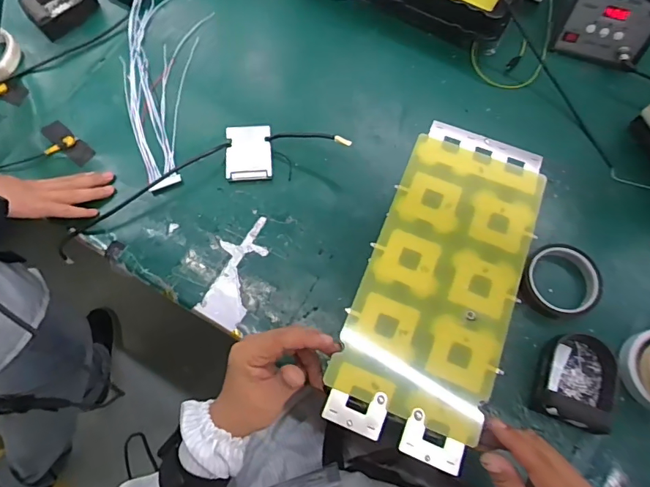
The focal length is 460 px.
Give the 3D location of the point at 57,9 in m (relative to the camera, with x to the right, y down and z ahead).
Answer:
(-0.410, -0.359, 0.704)

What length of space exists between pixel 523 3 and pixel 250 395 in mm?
731

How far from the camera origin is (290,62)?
2.763 ft

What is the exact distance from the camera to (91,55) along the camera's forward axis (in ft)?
2.245

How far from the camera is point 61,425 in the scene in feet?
3.103

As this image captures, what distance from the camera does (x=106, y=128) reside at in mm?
642

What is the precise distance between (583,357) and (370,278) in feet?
1.011

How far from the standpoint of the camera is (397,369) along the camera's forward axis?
1.317 feet

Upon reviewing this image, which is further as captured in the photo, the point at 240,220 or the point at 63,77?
the point at 63,77

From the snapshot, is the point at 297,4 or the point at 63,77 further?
the point at 297,4

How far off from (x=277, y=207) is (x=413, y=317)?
0.265 m

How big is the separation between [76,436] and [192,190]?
32.65 inches

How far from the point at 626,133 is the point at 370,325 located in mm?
502

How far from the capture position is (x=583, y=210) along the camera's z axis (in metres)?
0.661

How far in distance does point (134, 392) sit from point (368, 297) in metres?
0.905

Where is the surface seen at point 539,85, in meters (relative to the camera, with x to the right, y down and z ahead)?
(0.313, -0.231, 0.671)

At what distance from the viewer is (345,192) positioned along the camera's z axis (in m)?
0.613

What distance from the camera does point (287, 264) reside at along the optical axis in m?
0.583

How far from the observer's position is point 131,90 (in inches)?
25.99

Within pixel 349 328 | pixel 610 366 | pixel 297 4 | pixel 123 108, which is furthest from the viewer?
pixel 297 4

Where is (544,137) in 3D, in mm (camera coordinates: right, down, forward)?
(314, -152, 656)

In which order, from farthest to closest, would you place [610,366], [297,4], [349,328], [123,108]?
[297,4] → [123,108] → [610,366] → [349,328]

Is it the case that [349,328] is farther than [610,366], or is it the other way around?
[610,366]
